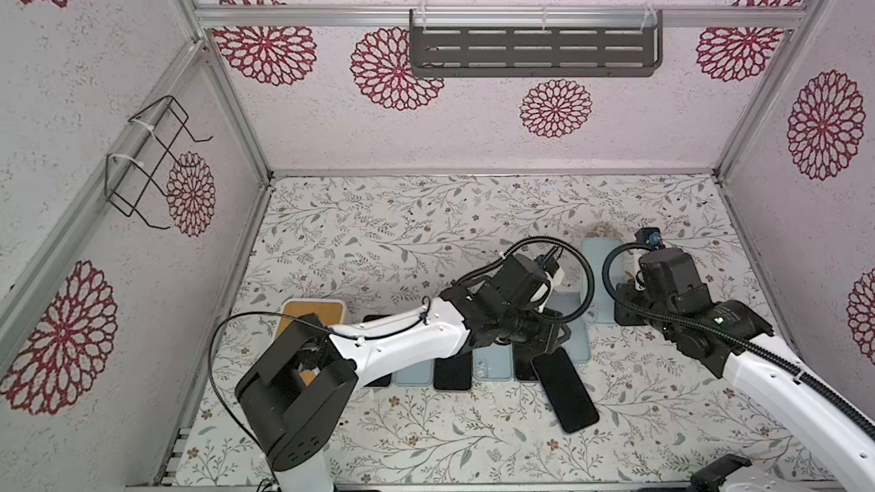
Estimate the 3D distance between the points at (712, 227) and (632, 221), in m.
0.184
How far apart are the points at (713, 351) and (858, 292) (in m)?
0.516
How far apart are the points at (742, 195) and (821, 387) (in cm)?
86.4
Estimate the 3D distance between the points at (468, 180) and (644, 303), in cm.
62.7
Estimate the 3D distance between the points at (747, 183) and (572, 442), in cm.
78.6
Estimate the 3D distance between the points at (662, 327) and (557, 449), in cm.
33.0
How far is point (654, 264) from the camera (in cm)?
62.0
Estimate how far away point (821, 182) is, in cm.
95.1
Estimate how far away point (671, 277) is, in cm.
60.4
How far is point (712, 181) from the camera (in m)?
1.239
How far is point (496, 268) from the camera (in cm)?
68.5
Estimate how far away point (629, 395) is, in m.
0.886
